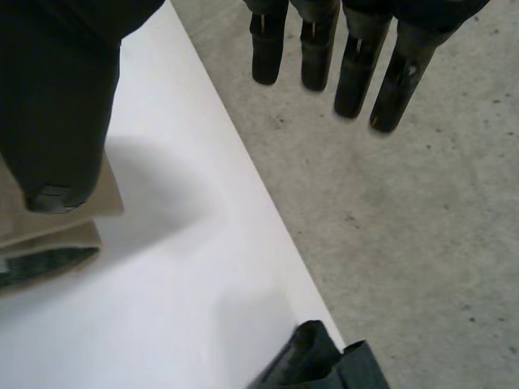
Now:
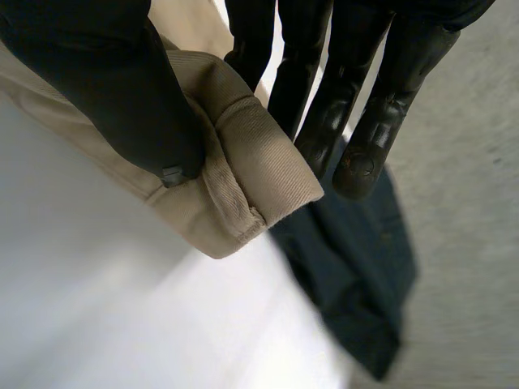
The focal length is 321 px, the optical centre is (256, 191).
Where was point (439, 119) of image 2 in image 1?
[408, 272]
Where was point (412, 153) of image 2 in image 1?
[381, 307]
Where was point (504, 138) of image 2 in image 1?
[476, 296]
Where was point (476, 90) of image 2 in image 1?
[442, 245]
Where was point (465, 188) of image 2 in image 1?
[443, 348]
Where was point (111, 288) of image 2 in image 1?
out of view
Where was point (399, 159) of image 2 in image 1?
[367, 313]
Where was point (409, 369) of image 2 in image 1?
out of view
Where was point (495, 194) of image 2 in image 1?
[476, 356]
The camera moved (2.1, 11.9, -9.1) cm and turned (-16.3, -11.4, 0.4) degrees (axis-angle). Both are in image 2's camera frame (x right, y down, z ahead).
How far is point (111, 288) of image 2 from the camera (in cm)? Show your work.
Match in image 1: out of view, so can't triangulate
Depth ≈ 17.5 cm
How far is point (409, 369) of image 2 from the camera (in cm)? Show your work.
Match in image 1: out of view, so can't triangulate
Depth ≈ 84.0 cm
